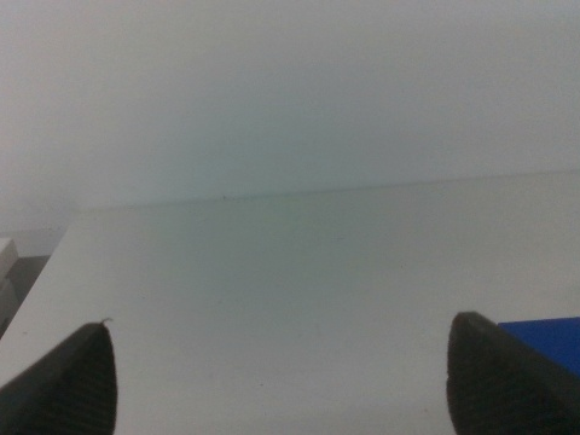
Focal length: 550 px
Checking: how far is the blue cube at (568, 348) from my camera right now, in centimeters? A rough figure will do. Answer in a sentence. The camera is separated from the blue cube at (568, 348) by 31 centimeters.
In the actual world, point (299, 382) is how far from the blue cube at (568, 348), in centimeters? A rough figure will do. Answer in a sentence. The distance of point (299, 382) from the blue cube at (568, 348) is about 16 centimeters.
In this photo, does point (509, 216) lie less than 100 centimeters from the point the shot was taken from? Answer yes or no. Yes
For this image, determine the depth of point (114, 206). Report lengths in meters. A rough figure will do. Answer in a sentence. In this image, the depth of point (114, 206) is roughly 0.63 meters.
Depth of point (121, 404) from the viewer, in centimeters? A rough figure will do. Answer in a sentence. Point (121, 404) lies at roughly 35 centimeters from the camera.
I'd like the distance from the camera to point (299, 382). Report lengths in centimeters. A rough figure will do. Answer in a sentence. The distance from the camera to point (299, 382) is 36 centimeters.
